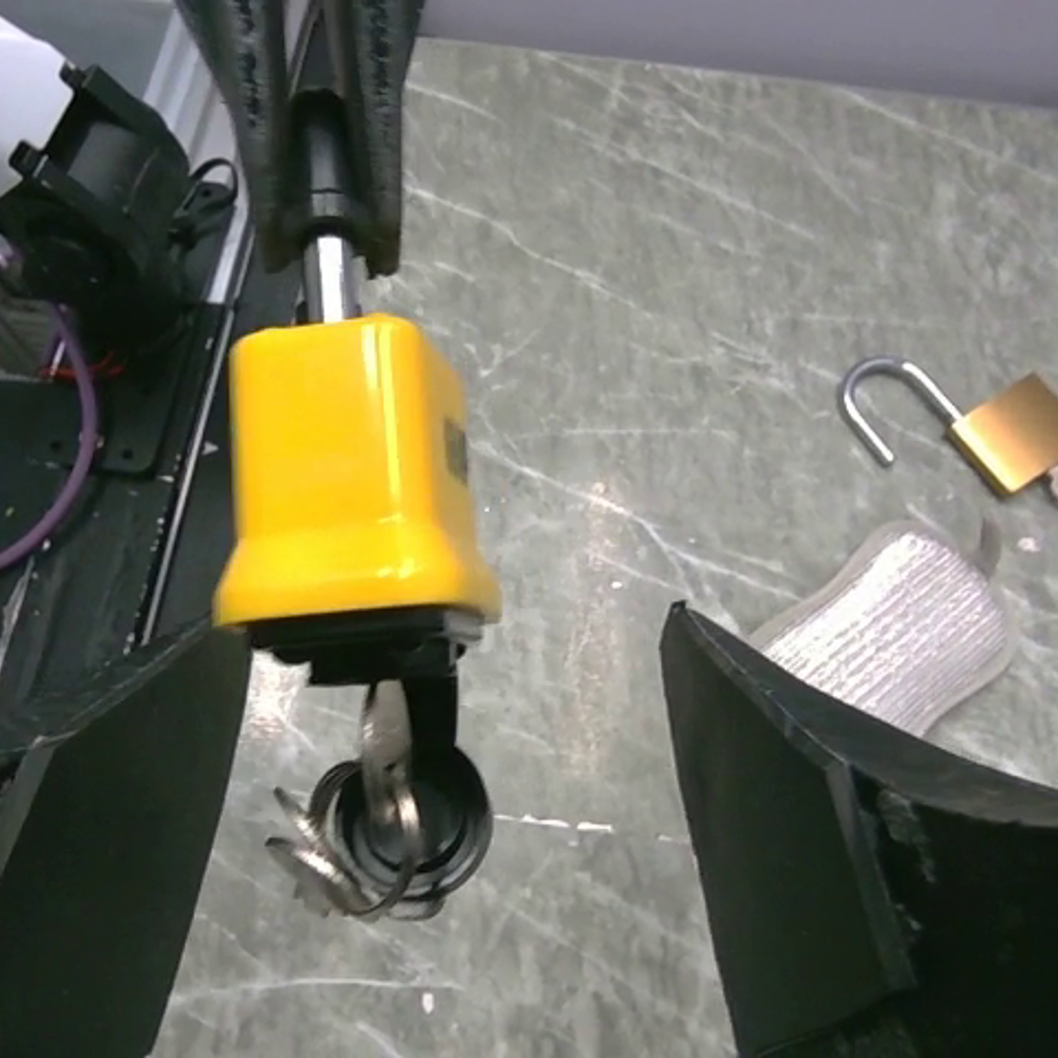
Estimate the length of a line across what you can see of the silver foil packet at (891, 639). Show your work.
Real span: about 8.4 cm
Endpoints: (837, 574), (948, 708)
Span in pixels = sqrt((948 - 837)^2 + (708 - 574)^2) = 174 px
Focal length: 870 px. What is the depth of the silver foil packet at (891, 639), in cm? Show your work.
Depth = focal length * real span / span in pixels = 870 * 8.4 / 174 = 42.0 cm
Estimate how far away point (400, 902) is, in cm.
10.5
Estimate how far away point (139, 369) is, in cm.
49.2
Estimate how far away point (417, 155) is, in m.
0.564
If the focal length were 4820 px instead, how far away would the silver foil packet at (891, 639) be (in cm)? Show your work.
Depth = focal length * real span / span in pixels = 4820 * 8.4 / 174 = 232.7 cm
